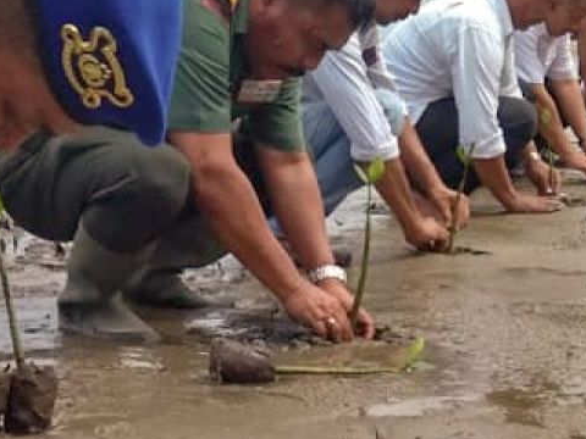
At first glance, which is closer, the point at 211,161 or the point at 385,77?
the point at 211,161

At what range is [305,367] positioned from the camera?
129 inches

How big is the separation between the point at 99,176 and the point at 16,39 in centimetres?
212

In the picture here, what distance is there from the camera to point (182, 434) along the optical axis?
2693 millimetres

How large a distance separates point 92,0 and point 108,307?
2323 millimetres

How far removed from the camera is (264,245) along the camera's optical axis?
362 cm

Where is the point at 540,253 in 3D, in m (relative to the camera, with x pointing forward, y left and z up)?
(5.21, -0.92, -0.13)

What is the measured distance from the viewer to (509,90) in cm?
659

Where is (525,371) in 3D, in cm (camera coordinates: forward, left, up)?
(327, -55, -36)

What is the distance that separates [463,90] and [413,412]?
10.5 feet

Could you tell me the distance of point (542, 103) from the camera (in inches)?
279

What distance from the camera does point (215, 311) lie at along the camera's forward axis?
13.9ft

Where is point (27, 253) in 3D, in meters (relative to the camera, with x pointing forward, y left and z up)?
(5.42, 1.05, -0.13)

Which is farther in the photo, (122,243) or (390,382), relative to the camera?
(122,243)

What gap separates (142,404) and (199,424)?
0.75 feet

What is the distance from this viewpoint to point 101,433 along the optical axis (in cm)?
270

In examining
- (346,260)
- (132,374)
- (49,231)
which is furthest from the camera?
(346,260)

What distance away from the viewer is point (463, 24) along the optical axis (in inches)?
233

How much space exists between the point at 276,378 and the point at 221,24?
99 centimetres

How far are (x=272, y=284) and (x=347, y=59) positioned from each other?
1.52m

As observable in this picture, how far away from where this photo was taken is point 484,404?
296cm

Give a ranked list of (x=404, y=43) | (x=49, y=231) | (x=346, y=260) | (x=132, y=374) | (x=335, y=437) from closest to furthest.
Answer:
1. (x=335, y=437)
2. (x=132, y=374)
3. (x=49, y=231)
4. (x=346, y=260)
5. (x=404, y=43)
